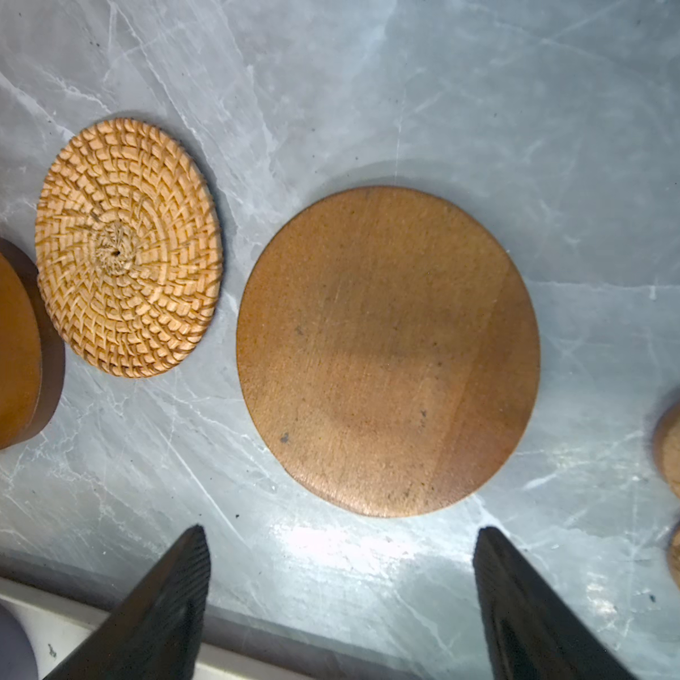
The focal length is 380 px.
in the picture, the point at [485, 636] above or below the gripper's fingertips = below
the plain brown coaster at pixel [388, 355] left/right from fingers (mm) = 13 to the right
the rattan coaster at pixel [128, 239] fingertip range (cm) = 15.3
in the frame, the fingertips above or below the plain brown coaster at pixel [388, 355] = below
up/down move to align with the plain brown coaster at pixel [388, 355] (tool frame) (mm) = 21 up
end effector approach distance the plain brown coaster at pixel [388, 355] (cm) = 5.4
